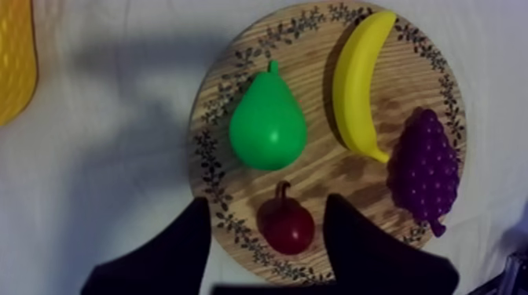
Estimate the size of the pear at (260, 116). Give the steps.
Real size ≈ 7.4 cm
Endpoints: (247, 90), (285, 165)
Size in the image = sqrt((285 - 247)^2 + (165 - 90)^2) = 84 px
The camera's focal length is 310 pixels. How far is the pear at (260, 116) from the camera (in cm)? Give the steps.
Distance = focal length * real size / size in the image = 310 * 7.4 / 84 = 27.3 cm
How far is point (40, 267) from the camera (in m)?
0.298
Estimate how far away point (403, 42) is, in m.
0.302
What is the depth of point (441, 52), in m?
0.327
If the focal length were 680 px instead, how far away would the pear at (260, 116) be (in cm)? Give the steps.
Distance = focal length * real size / size in the image = 680 * 7.4 / 84 = 59.9 cm
